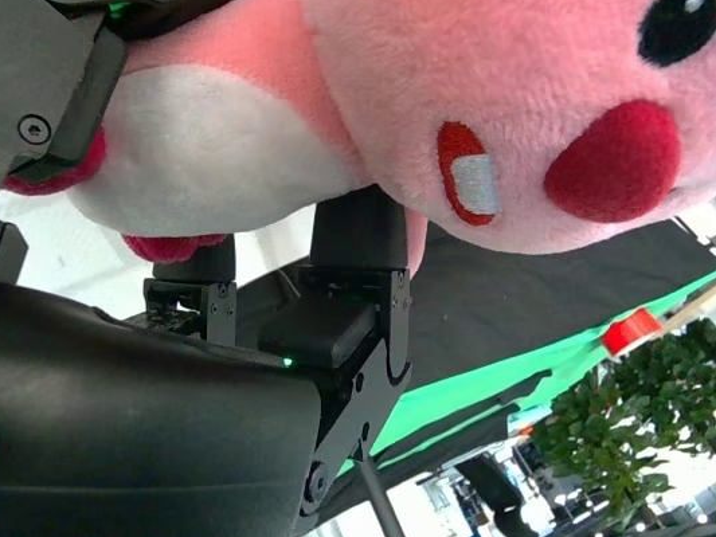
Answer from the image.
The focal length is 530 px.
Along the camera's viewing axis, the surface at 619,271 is 908 millimeters out.
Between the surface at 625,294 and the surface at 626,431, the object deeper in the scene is the surface at 626,431.
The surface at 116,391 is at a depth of 58 millimeters.
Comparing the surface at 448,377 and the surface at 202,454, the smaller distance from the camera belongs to the surface at 202,454.
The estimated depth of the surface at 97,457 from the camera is 56 millimeters.
